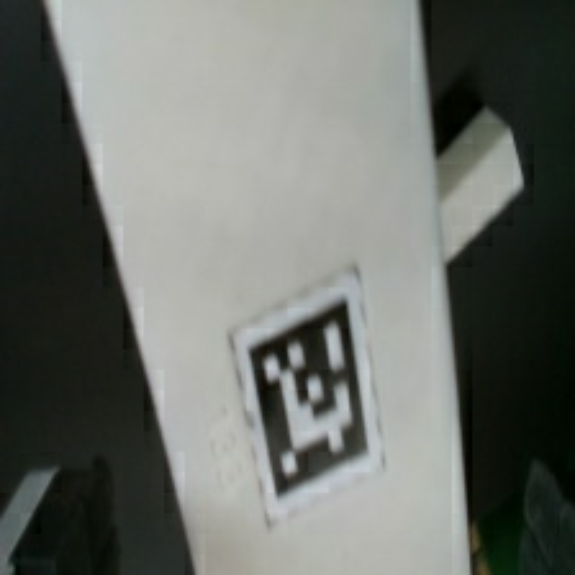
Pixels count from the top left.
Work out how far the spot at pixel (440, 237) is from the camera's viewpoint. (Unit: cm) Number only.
8
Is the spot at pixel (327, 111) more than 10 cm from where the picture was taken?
no
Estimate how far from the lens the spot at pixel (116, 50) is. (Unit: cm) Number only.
7
